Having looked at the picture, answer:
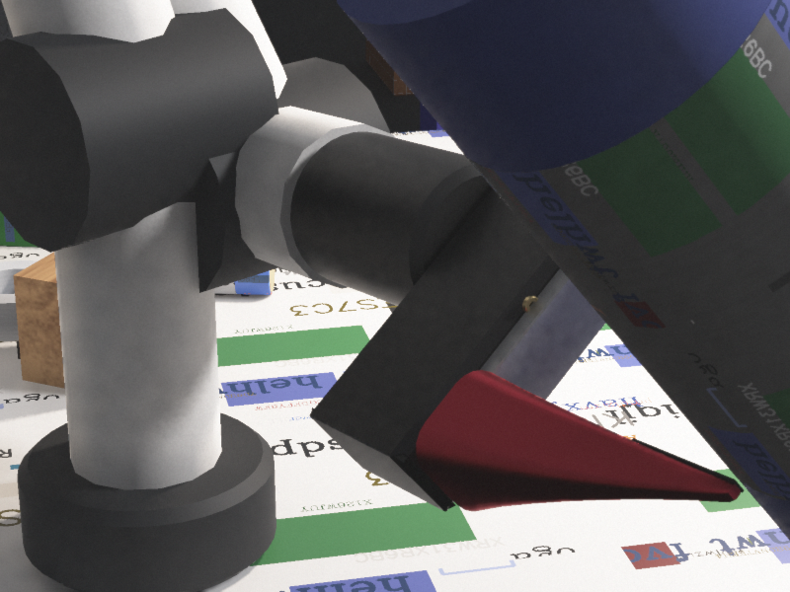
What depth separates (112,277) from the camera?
622 mm

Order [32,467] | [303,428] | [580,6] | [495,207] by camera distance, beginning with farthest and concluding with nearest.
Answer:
[303,428]
[32,467]
[495,207]
[580,6]

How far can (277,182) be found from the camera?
0.595 m

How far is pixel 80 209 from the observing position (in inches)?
23.31

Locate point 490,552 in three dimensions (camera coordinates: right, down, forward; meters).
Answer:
(0.035, 0.093, 0.681)

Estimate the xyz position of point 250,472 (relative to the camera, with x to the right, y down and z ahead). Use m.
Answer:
(-0.051, 0.063, 0.664)

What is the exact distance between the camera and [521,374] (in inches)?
19.45

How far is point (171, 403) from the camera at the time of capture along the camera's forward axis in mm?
644

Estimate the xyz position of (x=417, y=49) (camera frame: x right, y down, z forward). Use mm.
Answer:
(4, -44, 335)

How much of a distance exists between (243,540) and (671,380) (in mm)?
295

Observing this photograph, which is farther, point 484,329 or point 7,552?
point 7,552

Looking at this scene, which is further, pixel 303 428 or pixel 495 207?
pixel 303 428

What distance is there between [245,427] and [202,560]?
6.6 cm

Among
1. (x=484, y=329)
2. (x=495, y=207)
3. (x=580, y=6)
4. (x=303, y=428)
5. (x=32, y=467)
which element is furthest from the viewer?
(x=303, y=428)

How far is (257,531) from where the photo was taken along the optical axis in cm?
66.4

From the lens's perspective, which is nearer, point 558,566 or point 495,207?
point 495,207

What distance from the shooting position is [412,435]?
48.8 centimetres

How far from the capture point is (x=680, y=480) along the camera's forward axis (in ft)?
1.419

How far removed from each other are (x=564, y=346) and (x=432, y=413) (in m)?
0.044

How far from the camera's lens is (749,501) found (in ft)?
2.347

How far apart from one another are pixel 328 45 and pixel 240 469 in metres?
4.001

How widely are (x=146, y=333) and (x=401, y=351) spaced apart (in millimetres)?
144

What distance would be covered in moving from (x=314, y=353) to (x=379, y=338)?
0.323 m
